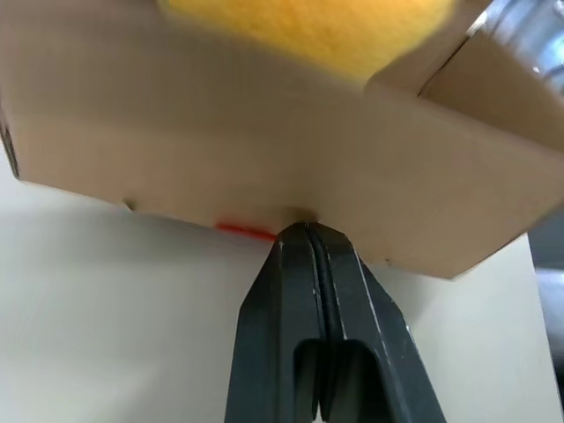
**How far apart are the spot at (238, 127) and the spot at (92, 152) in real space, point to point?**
~3 cm.

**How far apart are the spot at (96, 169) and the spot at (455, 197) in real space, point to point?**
~8 cm.

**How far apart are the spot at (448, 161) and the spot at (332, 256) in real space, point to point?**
~3 cm.

